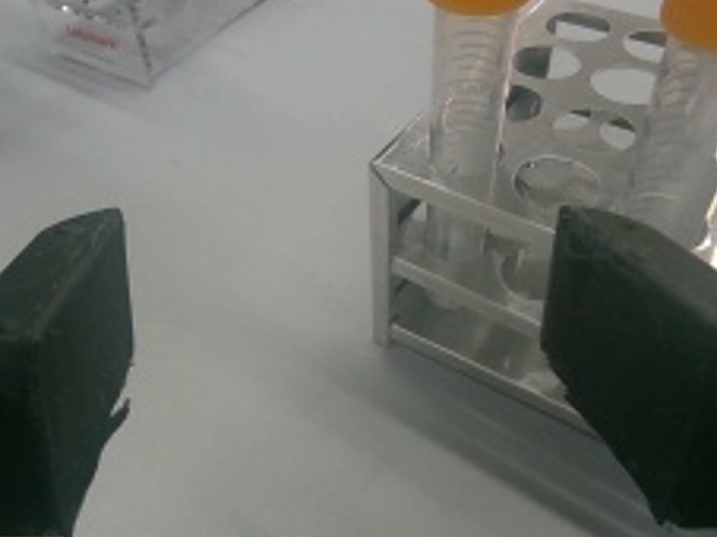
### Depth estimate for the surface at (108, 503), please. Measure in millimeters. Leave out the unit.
184

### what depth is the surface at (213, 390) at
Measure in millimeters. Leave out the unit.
209

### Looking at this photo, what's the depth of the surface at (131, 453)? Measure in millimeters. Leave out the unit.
195

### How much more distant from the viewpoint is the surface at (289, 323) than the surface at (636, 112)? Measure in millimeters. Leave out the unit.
47

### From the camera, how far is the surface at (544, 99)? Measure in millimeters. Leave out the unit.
185

